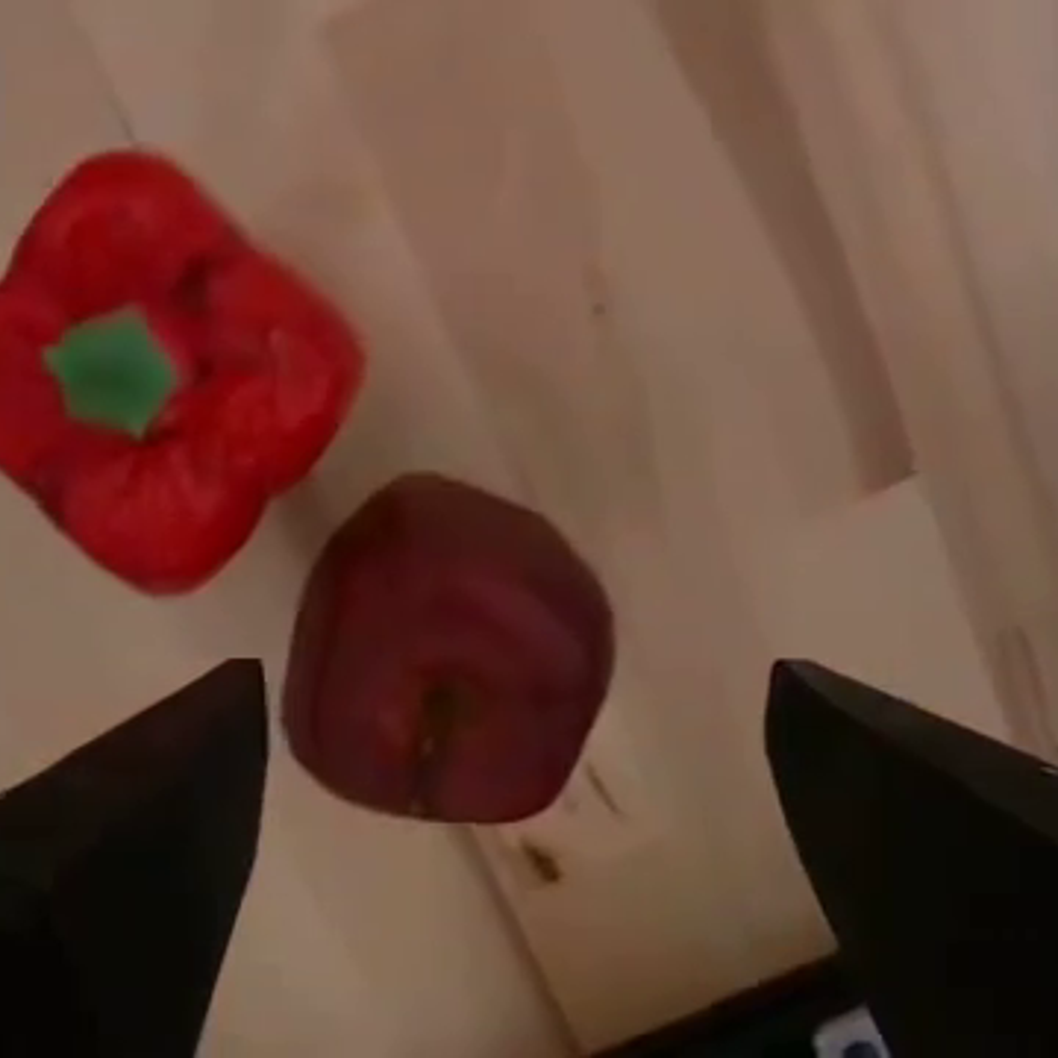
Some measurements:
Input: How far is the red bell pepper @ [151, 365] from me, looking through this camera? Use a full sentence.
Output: Measured from the camera, the red bell pepper @ [151, 365] is 15.3 centimetres away.
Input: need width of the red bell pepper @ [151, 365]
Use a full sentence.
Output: The real-world width of the red bell pepper @ [151, 365] is close to 5.7 centimetres.
